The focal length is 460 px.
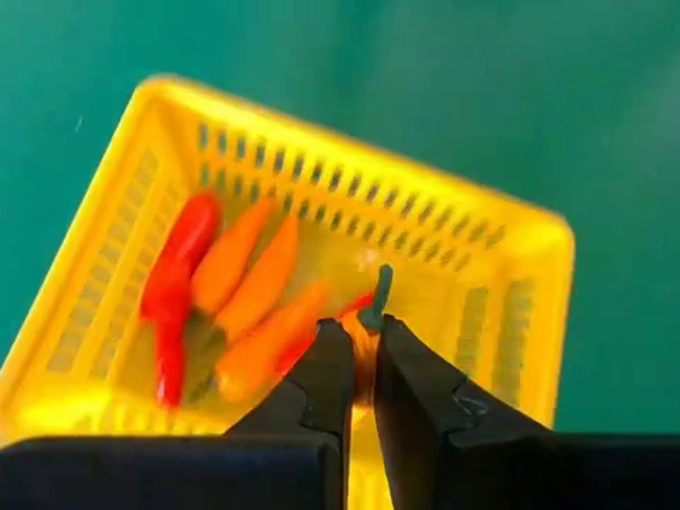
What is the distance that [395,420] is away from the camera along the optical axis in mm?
78

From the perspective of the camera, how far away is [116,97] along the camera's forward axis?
7.70 inches

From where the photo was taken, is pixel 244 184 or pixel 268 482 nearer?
pixel 268 482

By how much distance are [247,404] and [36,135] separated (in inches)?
5.51

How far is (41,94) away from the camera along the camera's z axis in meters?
0.188

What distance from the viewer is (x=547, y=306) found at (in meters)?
0.149

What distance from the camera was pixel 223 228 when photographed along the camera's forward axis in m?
0.184

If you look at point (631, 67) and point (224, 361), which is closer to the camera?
point (224, 361)

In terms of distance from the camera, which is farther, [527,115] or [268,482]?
[527,115]

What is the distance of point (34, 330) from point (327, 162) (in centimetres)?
10.0

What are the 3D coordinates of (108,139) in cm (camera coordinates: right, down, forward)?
(-9.8, -4.9, 19.0)

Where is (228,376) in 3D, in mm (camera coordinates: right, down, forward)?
(-40, 43, 161)

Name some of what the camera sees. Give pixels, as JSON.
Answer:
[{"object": "green stem", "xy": [381, 293]}]

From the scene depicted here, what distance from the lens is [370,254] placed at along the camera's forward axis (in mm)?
196

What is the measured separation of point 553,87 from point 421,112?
83mm

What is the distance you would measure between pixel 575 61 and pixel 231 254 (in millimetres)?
225

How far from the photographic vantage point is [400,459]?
0.075 metres

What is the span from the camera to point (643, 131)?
261 mm
